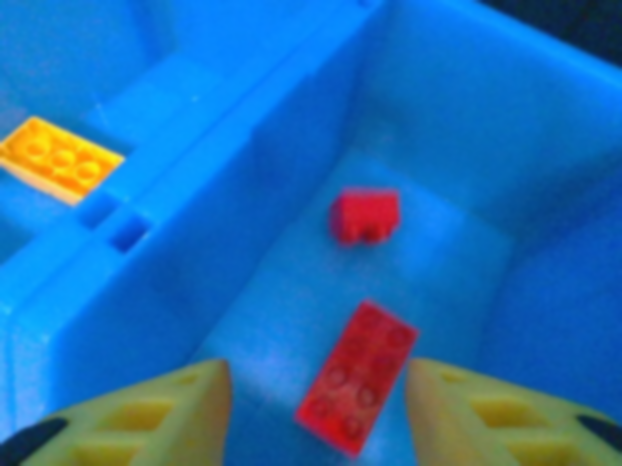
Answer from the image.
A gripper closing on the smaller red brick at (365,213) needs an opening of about 42 mm.
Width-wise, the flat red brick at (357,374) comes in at 32 mm.
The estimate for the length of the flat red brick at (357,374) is 65 mm.
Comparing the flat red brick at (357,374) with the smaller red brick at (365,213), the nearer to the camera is the flat red brick.
